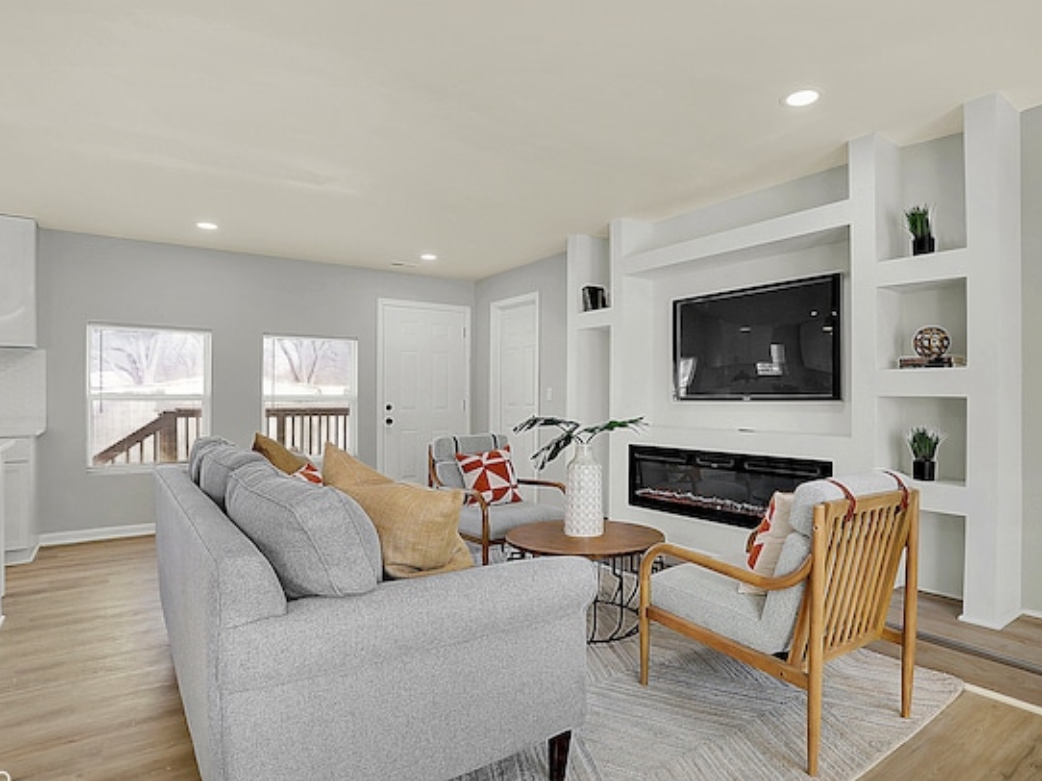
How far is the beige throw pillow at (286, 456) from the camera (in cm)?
309.4
